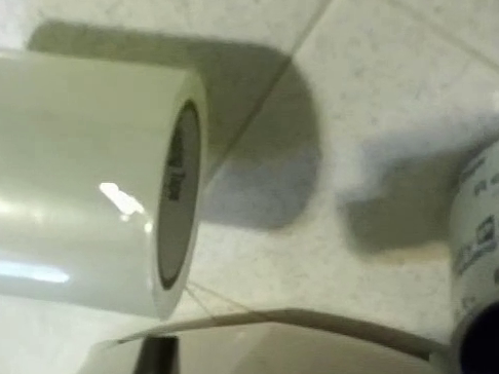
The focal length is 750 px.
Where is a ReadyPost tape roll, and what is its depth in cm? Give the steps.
Location: (65, 146)
Opposite edges: (43, 299), (78, 59)
Size in the image = sqrt((78 - 43)^2 + (299 - 59)^2) = 243 px
True size: about 5.3 cm
Depth = focal length * true size / size in the image = 750 * 5.3 / 243 = 16.4 cm
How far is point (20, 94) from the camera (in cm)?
15.5
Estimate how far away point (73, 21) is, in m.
0.178
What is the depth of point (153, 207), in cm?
15.1
